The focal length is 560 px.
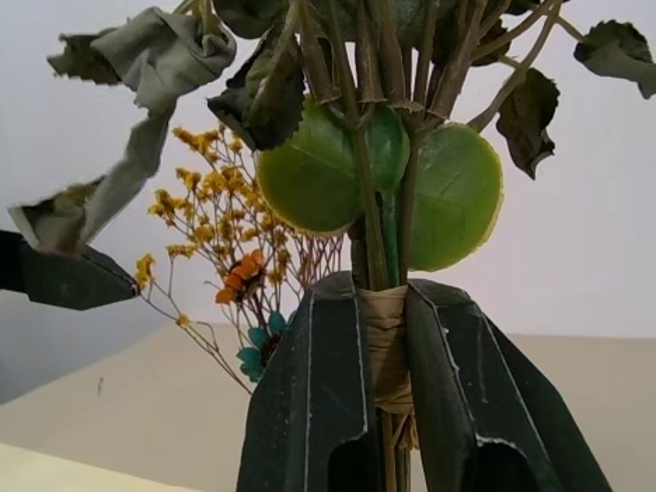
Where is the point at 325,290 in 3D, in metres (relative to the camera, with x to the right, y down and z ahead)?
(0.000, 0.008, 0.095)

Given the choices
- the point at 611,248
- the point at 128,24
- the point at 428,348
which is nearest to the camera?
the point at 428,348

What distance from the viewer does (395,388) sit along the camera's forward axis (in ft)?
0.314

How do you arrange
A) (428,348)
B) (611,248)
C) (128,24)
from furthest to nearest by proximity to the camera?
(611,248) > (128,24) > (428,348)

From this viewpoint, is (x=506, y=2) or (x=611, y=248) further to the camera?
(x=611, y=248)

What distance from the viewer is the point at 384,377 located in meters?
0.096

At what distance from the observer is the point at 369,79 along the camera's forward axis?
0.308 ft

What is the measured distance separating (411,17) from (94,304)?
0.575 feet

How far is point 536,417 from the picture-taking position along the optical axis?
0.210 feet

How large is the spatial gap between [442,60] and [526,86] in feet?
0.119

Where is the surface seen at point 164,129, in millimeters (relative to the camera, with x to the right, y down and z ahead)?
(-35, -25, 119)

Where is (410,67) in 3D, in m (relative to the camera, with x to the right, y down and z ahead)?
(0.014, -0.031, 0.095)

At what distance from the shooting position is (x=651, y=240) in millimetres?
607

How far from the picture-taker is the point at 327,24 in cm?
9.4

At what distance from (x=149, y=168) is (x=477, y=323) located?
0.080 meters

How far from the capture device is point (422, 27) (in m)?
0.093

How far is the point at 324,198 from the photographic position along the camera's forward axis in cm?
10.2

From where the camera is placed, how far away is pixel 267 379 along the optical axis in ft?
0.238

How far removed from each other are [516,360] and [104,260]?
0.180 m

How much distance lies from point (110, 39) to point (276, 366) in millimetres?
71

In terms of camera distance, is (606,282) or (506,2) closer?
(506,2)

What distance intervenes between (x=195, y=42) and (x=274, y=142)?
0.026 meters

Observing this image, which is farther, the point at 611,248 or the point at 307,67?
the point at 611,248
